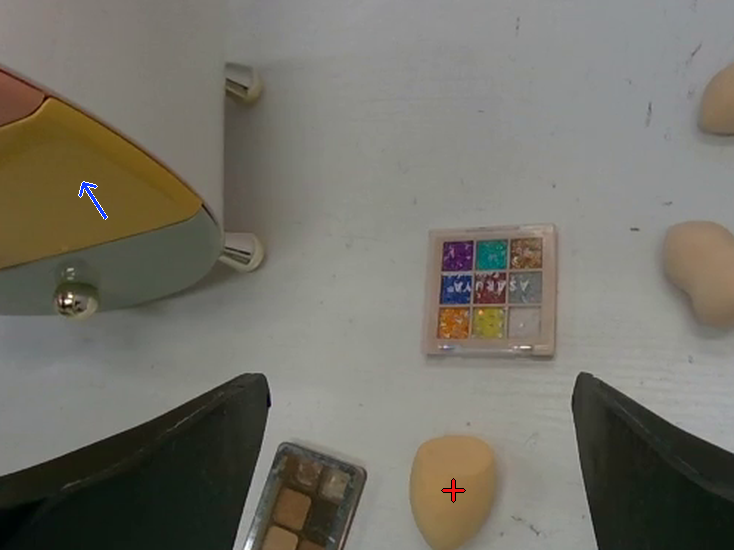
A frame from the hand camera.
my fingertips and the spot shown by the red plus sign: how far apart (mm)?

Approximately 127 mm.

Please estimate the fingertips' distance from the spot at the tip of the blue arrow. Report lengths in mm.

180 mm, roughly.

